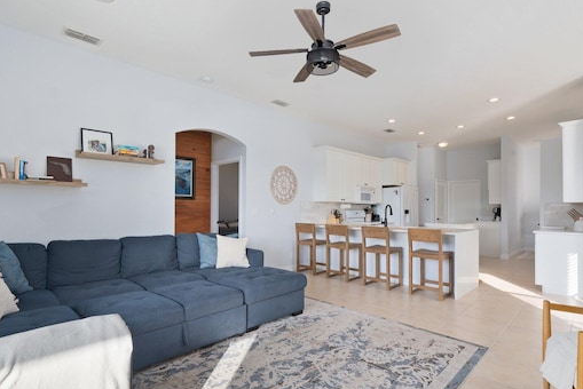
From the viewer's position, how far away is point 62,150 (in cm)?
333

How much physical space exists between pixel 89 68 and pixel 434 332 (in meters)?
4.56

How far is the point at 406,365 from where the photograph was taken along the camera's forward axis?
2486 millimetres

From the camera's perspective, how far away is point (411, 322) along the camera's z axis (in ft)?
11.3

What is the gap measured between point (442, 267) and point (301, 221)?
2.55 metres

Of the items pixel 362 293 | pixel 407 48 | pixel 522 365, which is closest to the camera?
pixel 522 365

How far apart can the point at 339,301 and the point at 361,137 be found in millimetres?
4583

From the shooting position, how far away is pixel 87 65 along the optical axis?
3552 millimetres

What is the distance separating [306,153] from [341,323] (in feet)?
11.9

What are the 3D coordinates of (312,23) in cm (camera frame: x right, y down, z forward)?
(14, -118, 232)

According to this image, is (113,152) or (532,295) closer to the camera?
(113,152)

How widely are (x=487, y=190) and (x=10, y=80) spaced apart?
988 cm

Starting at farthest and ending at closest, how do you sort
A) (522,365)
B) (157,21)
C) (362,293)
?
(362,293), (157,21), (522,365)

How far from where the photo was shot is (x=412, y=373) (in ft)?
7.78

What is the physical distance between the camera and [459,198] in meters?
9.39

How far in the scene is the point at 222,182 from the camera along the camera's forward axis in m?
7.25

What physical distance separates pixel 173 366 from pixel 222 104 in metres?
3.65

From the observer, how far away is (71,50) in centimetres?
344

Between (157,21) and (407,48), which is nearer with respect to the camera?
(157,21)

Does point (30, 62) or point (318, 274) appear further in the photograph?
point (318, 274)

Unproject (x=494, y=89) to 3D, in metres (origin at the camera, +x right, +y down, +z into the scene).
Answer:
(2.84, -1.47, 4.82)

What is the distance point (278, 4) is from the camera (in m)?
2.76

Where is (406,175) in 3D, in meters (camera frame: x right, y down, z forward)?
(2.75, -0.44, 8.09)
